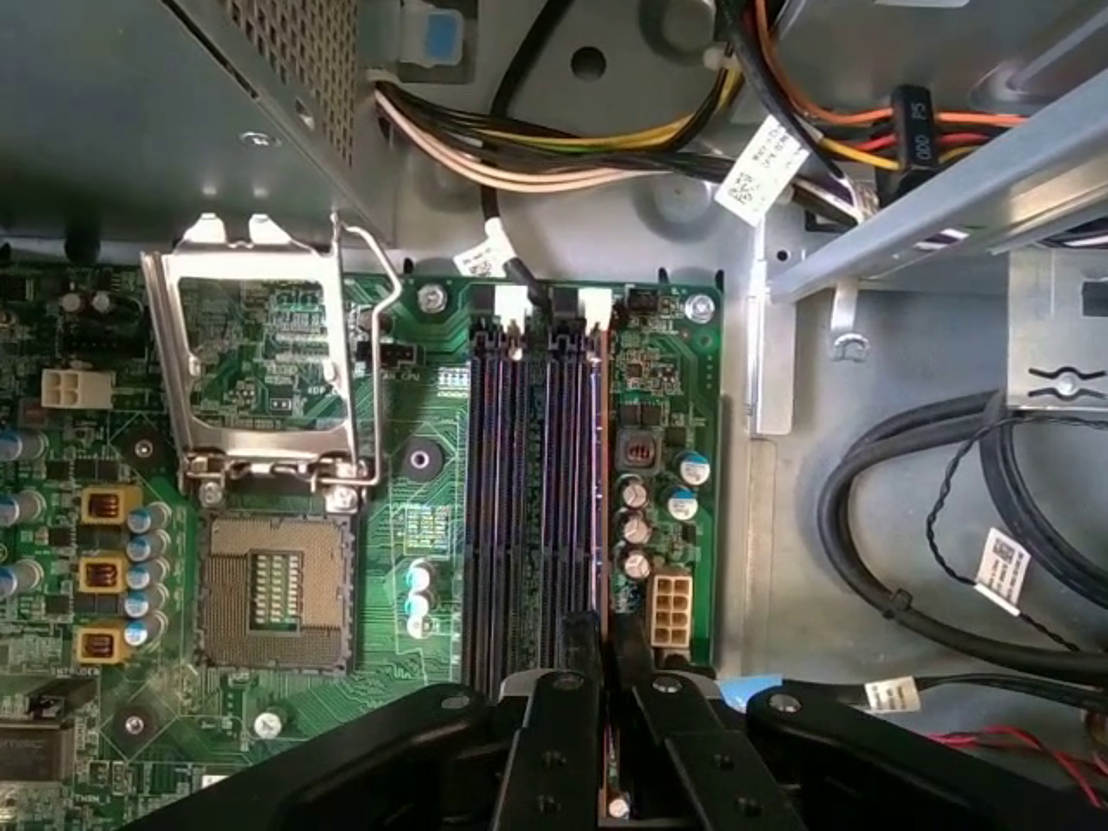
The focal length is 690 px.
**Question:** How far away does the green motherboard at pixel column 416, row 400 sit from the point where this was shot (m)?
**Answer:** 0.185 m from the camera.

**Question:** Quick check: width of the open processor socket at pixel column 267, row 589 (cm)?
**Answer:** 4.0 cm, roughly.

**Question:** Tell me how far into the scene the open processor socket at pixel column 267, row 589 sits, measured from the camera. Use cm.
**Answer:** 18.4 cm or so.

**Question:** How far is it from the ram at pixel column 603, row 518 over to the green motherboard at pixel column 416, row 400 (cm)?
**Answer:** Close to 5.9 cm.

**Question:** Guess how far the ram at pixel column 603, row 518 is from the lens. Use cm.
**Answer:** The camera is 17.6 cm from the ram at pixel column 603, row 518.

